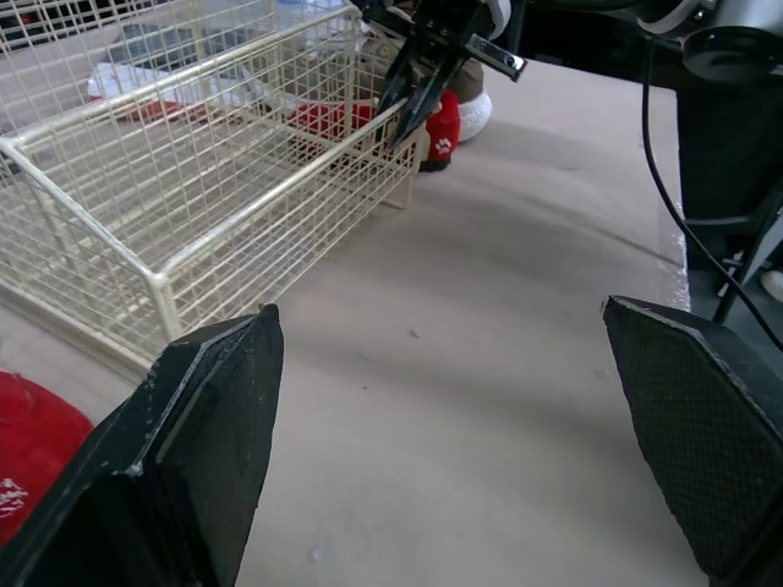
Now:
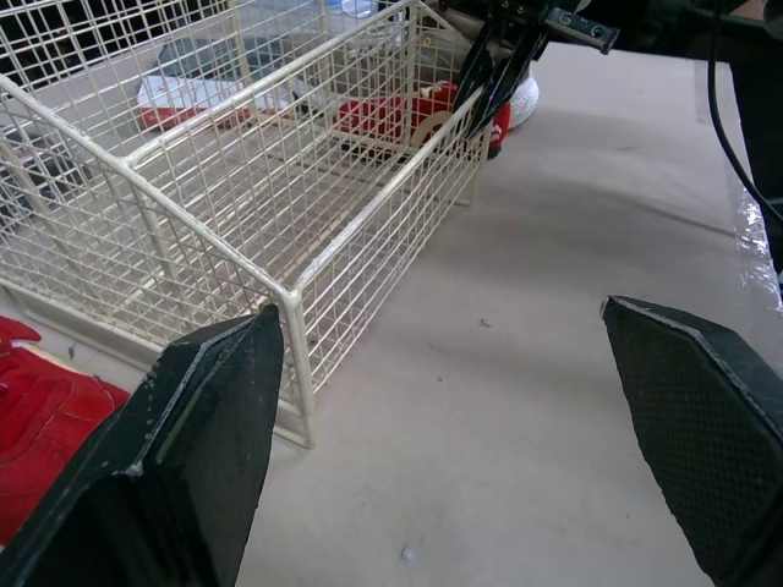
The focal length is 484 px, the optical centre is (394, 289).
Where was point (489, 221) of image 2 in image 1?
[430, 233]
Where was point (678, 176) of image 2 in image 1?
[615, 198]
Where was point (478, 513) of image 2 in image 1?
[385, 519]
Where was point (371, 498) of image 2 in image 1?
[283, 502]
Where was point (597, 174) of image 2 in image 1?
[539, 191]
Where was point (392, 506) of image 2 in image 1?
[302, 511]
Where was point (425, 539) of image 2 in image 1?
[331, 544]
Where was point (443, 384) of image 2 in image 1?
[366, 393]
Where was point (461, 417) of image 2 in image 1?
[380, 426]
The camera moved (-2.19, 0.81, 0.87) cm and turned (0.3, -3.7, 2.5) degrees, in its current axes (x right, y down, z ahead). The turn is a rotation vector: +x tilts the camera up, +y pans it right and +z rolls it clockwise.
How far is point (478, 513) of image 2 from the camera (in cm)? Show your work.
Match in image 1: (385, 519)
Lens distortion: small
Without the rotation = (385, 519) rotated by (-0.3, 3.7, -2.5) degrees = (426, 522)
Shift in x = 426 - 478 = -52 px
Pixels from centre = 426 - 394 = 32 px
Depth = (focal length * move right - pixels from centre * move ahead) / shift = (484 * (-2.19) - 32 * 0.87) / (-52) = (-1059.96 - 27.84) / (-52) = -1087.8 / (-52) = 20.9 cm
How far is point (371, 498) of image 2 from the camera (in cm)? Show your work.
Match in image 1: (283, 502)
Lens distortion: small
Without the rotation = (283, 502) rotated by (-0.3, 3.7, -2.5) degrees = (325, 506)
Shift in x = 325 - 371 = -46 px
Pixels from centre = 325 - 394 = -69 px
Depth = (focal length * move right - pixels from centre * move ahead) / shift = (484 * (-2.19) - (-69) * 0.87) / (-46) = (-1059.96 - (-60.03)) / (-46) = -999.93 / (-46) = 21.7 cm
